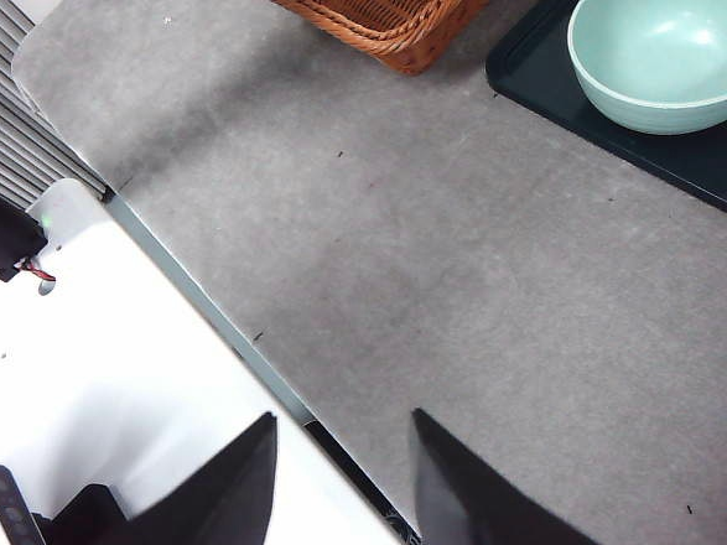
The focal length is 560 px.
[request] What distance is the black tray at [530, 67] from the camera at?
[A] 80.8 cm
[B] 40.5 cm
[reply] B
[request] How far sideways must you move the gripper to be aligned with the teal bowl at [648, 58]?
[A] left 20.2 cm
[B] right 20.2 cm
[reply] B
[request] How much up-down offset separates the black tray from the TCP's approach line in the tool frame?
[A] up 7.9 cm
[B] down 7.9 cm
[reply] A
